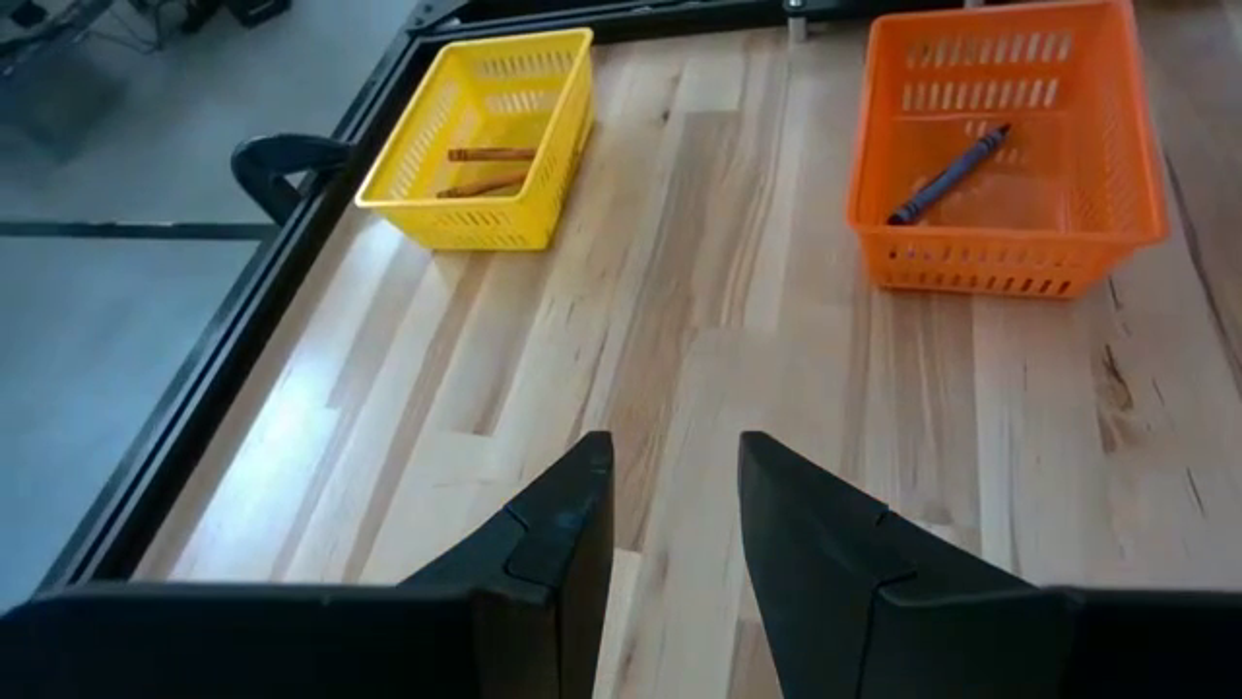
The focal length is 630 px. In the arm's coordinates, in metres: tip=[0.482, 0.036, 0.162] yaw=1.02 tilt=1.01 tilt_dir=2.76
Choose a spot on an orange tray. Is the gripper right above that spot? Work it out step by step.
Orange tray: at (1000, 146)
Going straight down, the gripper lands at: (770, 653)
Gap right in the image ≈ 0.156 m
Gap up in the image ≈ 0.237 m
Image right, in the arm's axes = (cos(yaw), sin(yaw)) = (cos(1.02), sin(1.02)) = (0.523, 0.852)
Image up, in the arm's axes = (-sin(yaw), cos(yaw)) = (-0.852, 0.523)
Move = gap right · image right + gap up · image up = 0.156 · (0.523, 0.852) + 0.237 · (-0.852, 0.523) = (-0.120, 0.257) m
Goal = tip + move = (0.482, 0.036) + (-0.120, 0.257) = (0.362, 0.293) m
Length of the move = √((-0.120)² + 0.257²) = 0.284 m
Lined up (within 0.02 m)? 0.284 ≥ 0.02, so no
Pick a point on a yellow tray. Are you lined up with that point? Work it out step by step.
Yellow tray: at (486, 138)
Going straight down, the gripper lands at: (770, 653)
Gap right in the image ≈ -0.151 m
Gap up in the image ≈ 0.343 m
Image right, in the arm's axes = (cos(yaw), sin(yaw)) = (cos(1.02), sin(1.02)) = (0.523, 0.852)
Image up, in the arm's axes = (-sin(yaw), cos(yaw)) = (-0.852, 0.523)
Move = gap right · image right + gap up · image up = -0.151 · (0.523, 0.852) + 0.343 · (-0.852, 0.523) = (-0.371, 0.051) m
Goal = tip + move = (0.482, 0.036) + (-0.371, 0.051) = (0.111, 0.087) m
Length of the move = √((-0.371)² + 0.051²) = 0.374 m
Lined up (within 0.02 m)? 0.374 ≥ 0.02, so no
